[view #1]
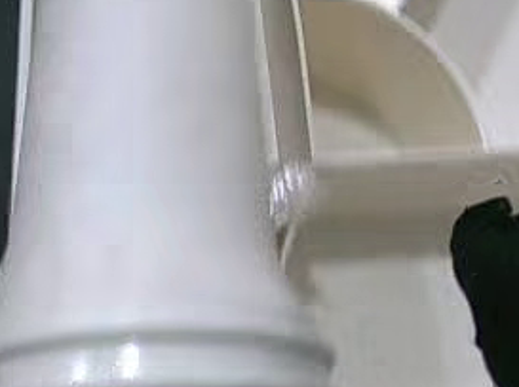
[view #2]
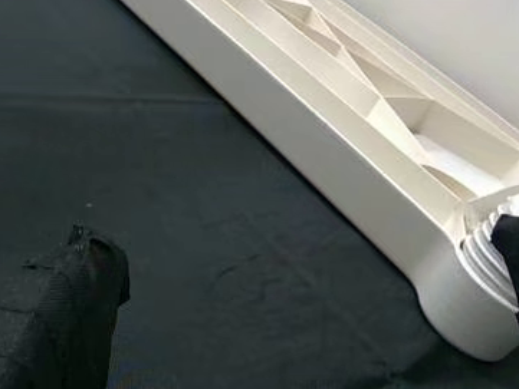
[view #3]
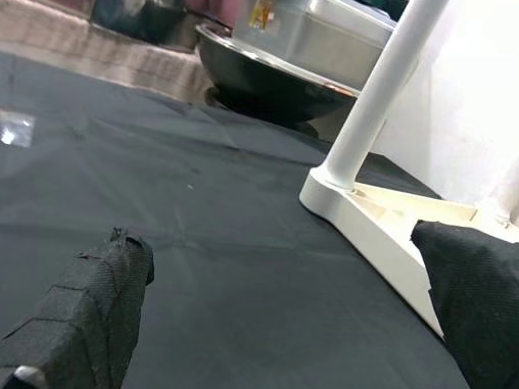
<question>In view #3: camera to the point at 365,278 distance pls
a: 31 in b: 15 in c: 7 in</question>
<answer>b</answer>
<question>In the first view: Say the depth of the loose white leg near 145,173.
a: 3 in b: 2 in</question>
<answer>a</answer>
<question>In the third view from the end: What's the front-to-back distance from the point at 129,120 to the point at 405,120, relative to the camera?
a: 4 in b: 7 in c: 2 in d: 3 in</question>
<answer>d</answer>
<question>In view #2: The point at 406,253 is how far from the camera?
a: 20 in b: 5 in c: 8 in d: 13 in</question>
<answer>d</answer>
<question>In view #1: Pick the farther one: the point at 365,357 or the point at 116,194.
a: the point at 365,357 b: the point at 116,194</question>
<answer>a</answer>
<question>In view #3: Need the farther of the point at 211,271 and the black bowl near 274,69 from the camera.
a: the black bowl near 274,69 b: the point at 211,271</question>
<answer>a</answer>
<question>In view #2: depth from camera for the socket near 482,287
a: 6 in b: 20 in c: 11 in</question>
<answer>c</answer>
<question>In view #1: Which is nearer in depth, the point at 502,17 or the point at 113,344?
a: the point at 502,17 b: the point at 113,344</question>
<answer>b</answer>
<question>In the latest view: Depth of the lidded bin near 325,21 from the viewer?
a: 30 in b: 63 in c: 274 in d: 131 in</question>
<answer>a</answer>
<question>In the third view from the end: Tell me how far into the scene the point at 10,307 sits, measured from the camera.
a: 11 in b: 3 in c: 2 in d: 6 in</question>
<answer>b</answer>
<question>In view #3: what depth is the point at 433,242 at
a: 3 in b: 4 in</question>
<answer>b</answer>
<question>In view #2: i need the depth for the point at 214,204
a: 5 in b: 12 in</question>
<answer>b</answer>
